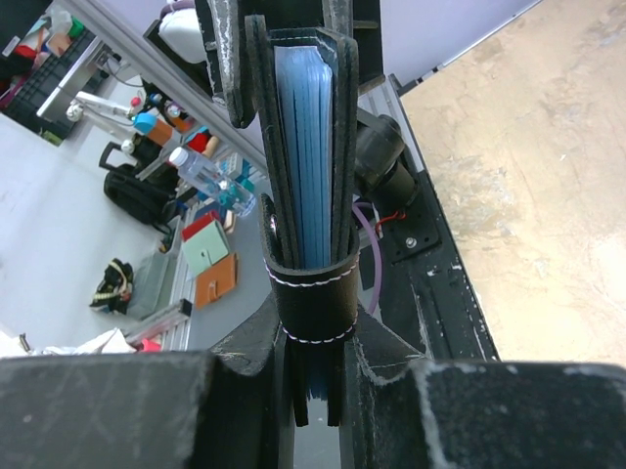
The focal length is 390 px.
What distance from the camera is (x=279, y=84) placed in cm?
6.8

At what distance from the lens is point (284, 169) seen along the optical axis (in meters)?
0.072

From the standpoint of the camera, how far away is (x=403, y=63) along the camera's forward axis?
0.681 meters

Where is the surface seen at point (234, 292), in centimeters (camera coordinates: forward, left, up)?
(67.8, 15.2, -9.2)

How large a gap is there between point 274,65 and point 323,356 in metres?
0.062

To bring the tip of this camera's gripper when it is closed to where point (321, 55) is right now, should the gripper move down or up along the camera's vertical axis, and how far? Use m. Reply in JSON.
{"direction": "up", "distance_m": 0.052}

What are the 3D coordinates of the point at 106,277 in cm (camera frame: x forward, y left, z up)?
(242.4, 136.2, -23.2)

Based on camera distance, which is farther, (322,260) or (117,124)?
(117,124)

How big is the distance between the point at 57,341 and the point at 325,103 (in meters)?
2.642

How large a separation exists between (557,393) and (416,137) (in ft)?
1.963

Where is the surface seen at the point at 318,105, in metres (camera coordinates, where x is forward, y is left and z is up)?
(0.069, 0.000, 0.024)

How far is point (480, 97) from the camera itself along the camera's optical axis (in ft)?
1.786

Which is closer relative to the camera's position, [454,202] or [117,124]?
[454,202]

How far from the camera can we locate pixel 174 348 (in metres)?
0.712

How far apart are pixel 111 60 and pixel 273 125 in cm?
122.7

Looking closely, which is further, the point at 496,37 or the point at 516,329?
the point at 496,37

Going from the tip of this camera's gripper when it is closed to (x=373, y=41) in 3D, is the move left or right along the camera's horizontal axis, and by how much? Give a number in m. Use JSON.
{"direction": "right", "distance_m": 0.025}

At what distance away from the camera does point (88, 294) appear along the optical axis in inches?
94.10

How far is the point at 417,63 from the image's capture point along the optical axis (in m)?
0.683

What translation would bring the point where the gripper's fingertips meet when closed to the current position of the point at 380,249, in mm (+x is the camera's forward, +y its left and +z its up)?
(368, -81, 6)

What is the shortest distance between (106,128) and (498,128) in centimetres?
143.9

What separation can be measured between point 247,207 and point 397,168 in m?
0.394

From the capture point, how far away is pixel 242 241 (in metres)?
0.743

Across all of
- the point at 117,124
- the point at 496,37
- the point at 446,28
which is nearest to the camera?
the point at 496,37

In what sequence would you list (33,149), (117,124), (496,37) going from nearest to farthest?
(496,37) → (117,124) → (33,149)

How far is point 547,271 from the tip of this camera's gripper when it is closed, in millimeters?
318

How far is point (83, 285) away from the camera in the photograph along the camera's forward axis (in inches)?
94.15
